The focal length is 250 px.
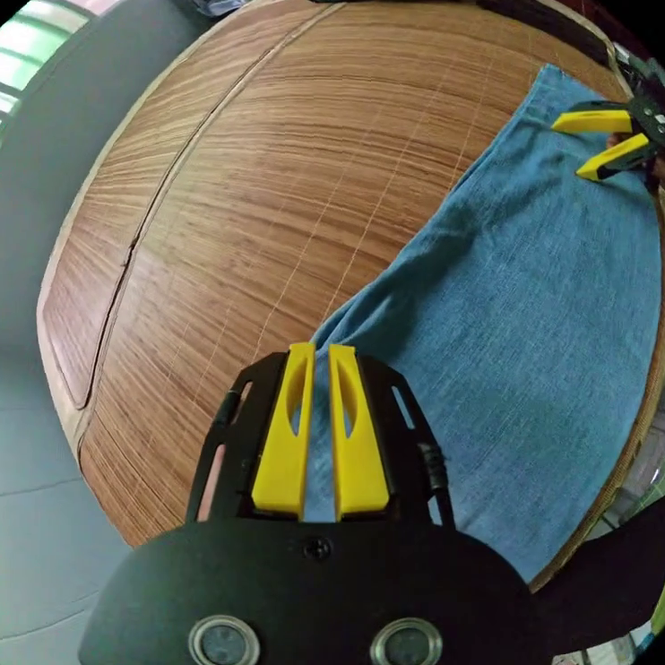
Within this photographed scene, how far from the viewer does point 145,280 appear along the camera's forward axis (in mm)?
339

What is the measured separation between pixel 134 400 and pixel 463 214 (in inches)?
19.80

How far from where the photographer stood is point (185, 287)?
1.007ft

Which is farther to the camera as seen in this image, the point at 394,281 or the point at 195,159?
the point at 195,159

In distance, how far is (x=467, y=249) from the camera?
19.9cm

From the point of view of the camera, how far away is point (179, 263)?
0.32 meters

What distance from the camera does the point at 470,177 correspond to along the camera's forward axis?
0.680ft

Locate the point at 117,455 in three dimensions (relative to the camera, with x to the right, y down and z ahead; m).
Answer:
(-0.404, 0.225, 0.331)

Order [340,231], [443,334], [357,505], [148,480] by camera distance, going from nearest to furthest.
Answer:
1. [357,505]
2. [443,334]
3. [340,231]
4. [148,480]

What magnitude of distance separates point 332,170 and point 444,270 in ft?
0.57

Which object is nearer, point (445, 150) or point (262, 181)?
point (445, 150)

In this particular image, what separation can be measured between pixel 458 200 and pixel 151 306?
421 millimetres

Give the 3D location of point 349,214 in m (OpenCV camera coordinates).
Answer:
(0.018, -0.123, 0.249)

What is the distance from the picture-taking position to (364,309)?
0.699 feet

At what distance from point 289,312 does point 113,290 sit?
40.3 centimetres

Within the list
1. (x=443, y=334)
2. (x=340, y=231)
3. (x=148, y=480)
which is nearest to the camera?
(x=443, y=334)

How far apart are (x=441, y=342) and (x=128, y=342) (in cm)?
45.4

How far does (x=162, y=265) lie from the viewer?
328 millimetres

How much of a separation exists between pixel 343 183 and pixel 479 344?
21.5 cm

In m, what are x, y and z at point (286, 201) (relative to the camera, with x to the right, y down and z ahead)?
(-0.052, -0.155, 0.274)

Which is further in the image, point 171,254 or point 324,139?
point 171,254

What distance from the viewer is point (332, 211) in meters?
0.26

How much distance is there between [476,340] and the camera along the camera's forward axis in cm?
19.6
